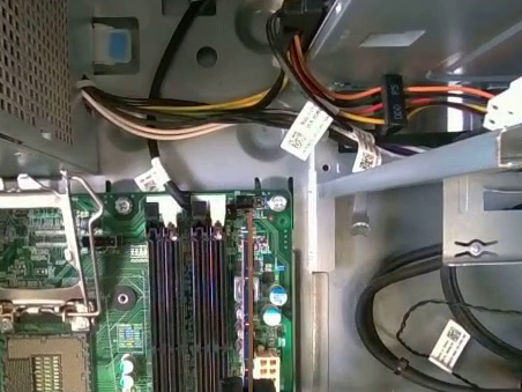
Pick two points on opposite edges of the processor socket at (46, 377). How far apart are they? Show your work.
Physical size ≈ 4.0 cm
Edge pixels: (5, 378), (89, 376)
Size in pixels = √((89 − 5)² + (378 − 376)²) = 84 px
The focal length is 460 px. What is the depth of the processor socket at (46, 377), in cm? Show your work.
Distance = focal length × physical size / size in pixels = 460 × 4.0 / 84 = 21.9 cm
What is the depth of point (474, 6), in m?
0.132
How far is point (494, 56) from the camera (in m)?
0.177
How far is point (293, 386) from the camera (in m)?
0.222
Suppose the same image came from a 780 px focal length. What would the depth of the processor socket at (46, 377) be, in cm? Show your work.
Distance = focal length × physical size / size in pixels = 780 × 4.0 / 84 = 37.1 cm
